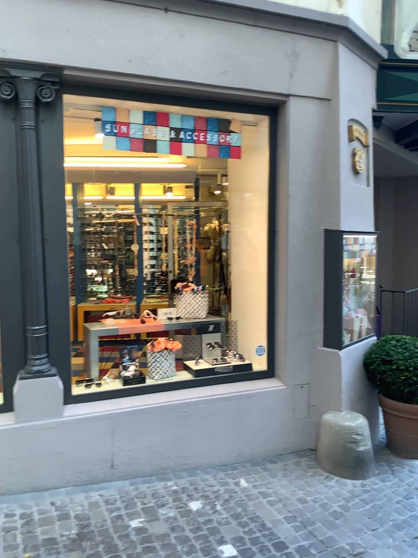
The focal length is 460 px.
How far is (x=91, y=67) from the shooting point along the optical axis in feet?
9.91

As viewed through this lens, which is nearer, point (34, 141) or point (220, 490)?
point (34, 141)

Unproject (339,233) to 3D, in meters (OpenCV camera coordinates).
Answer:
(1.05, -0.36, 3.75)

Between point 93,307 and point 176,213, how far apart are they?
3.54ft

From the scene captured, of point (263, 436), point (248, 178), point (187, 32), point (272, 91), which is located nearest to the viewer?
point (187, 32)

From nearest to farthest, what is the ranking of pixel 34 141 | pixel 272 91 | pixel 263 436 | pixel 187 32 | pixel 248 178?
pixel 34 141
pixel 187 32
pixel 272 91
pixel 263 436
pixel 248 178

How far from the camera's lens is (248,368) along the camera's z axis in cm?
396

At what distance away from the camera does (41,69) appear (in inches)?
116

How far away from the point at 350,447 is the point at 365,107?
2.91 m

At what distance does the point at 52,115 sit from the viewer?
3084 millimetres

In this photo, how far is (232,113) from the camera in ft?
12.1

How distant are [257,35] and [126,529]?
11.4 feet

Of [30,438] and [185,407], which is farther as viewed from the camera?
[185,407]

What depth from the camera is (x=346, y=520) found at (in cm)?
297

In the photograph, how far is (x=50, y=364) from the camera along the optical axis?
3.16 metres

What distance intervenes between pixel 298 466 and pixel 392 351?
125 cm

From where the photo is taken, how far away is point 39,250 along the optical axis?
122 inches

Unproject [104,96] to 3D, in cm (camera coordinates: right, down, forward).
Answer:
(-73, -126, 322)

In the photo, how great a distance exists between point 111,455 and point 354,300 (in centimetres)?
245

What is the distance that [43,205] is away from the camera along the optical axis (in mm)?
3102

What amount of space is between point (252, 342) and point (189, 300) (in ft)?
2.23

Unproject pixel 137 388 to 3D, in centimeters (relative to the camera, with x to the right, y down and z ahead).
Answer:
(-55, 84, 352)
